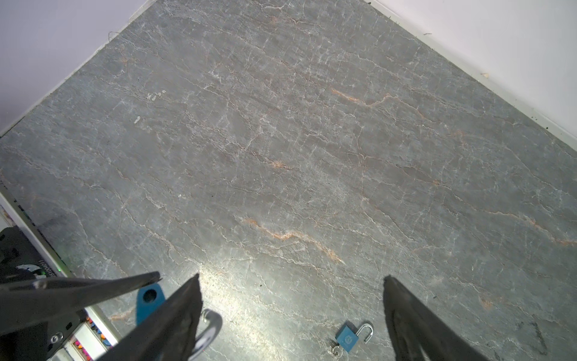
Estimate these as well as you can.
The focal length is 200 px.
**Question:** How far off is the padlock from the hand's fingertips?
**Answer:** 0.275 m.

